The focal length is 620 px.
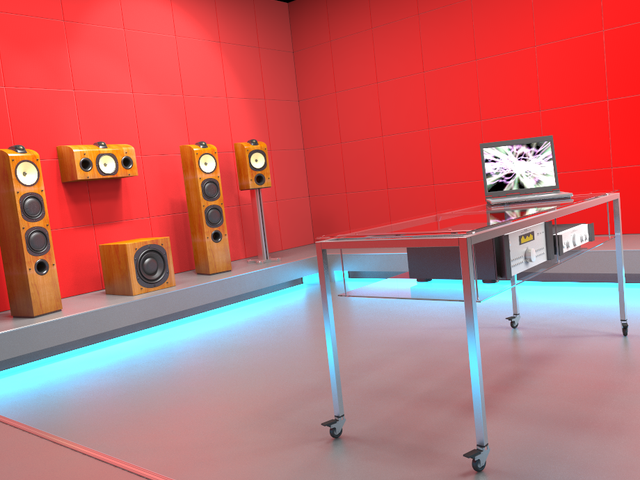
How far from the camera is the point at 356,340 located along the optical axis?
336 cm

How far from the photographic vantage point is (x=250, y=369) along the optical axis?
3.02 metres

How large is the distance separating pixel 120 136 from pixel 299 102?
7.17 feet

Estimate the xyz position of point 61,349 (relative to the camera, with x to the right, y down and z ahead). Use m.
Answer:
(-1.61, 0.68, 3.82)

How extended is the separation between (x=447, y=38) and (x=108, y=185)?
10.1ft

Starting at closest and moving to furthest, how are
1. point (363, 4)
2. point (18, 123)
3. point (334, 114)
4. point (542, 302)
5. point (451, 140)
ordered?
point (542, 302) → point (18, 123) → point (451, 140) → point (363, 4) → point (334, 114)

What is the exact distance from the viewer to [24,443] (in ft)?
5.50

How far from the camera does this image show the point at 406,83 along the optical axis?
221 inches

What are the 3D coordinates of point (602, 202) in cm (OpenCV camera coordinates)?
(121, -16, 266)

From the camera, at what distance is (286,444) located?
6.85ft

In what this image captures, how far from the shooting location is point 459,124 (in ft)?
17.5

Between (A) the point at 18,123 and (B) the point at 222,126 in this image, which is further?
(B) the point at 222,126

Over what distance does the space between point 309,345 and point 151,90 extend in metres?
2.82

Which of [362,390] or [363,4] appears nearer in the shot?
[362,390]

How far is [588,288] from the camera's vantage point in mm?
4046

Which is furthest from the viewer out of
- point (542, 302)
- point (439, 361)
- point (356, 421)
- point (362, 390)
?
point (542, 302)

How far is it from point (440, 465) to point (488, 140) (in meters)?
3.83

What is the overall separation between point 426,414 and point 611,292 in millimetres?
2192

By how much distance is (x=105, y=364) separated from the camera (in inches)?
135

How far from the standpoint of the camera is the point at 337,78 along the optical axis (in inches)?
240

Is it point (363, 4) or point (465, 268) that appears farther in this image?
point (363, 4)

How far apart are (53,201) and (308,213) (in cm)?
276

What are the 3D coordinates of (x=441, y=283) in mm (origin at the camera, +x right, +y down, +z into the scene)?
(418, 150, 2126)
